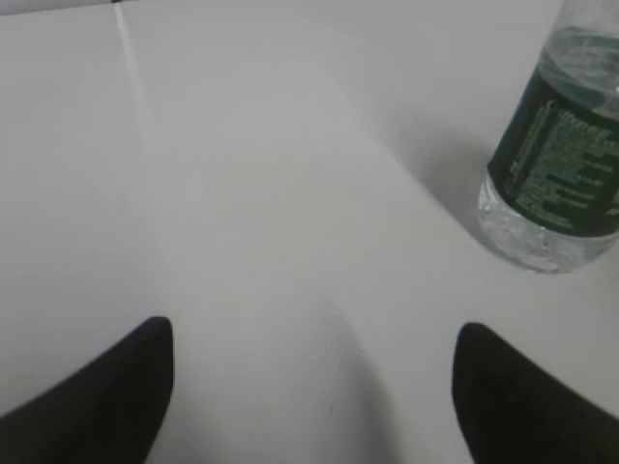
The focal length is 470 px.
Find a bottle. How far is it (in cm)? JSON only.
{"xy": [561, 164], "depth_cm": 17.5}
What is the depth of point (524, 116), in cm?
18.4
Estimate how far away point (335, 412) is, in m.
0.159
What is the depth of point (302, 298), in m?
0.191
